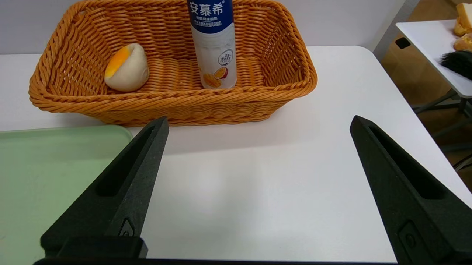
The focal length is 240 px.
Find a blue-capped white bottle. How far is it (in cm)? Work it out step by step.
Pixel: (214, 48)
Opposite edges: (194, 45), (234, 42)
Span in the image = √((234 − 194)² + (45 − 42)²) = 40 px
Real span ≈ 4.8 cm
Distance = focal length × real span / span in the image = 240 × 4.8 / 40 = 28.8 cm
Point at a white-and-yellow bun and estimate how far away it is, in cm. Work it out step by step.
Pixel: (127, 68)
Opposite edges: (104, 72), (147, 64)
Span in the image = √((147 − 104)² + (72 − 64)²) = 44 px
Real span ≈ 5.9 cm
Distance = focal length × real span / span in the image = 240 × 5.9 / 44 = 32.2 cm
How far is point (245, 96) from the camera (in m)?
0.250
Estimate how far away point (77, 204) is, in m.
0.073
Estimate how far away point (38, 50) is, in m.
0.391
